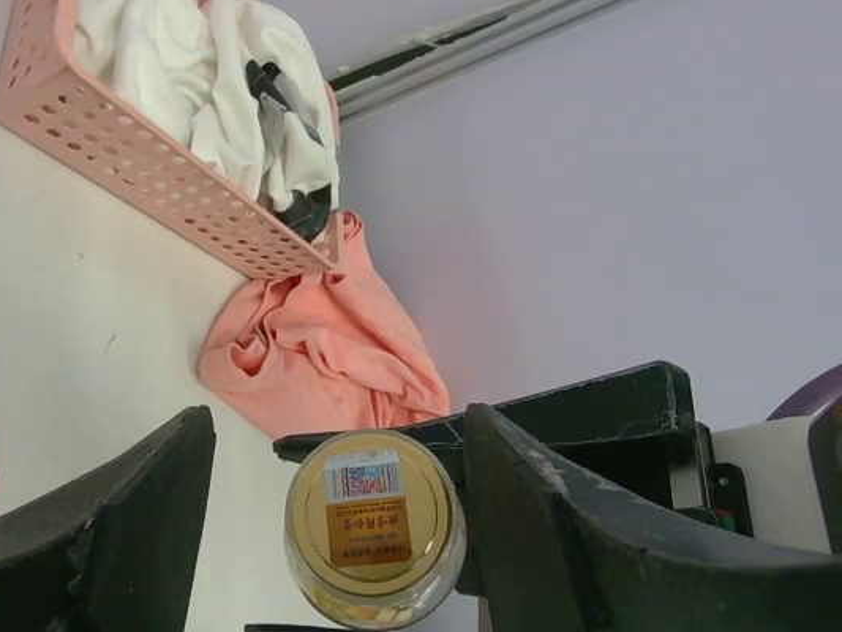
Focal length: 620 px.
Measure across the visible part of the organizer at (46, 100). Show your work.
Real size ≈ 26.9 cm
Edges: (10, 21), (285, 276)
Apparent size = sqrt((285 - 10)^2 + (276 - 21)^2) = 375 px
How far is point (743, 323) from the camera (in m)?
0.606
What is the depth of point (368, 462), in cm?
14.3
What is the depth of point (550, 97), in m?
0.737
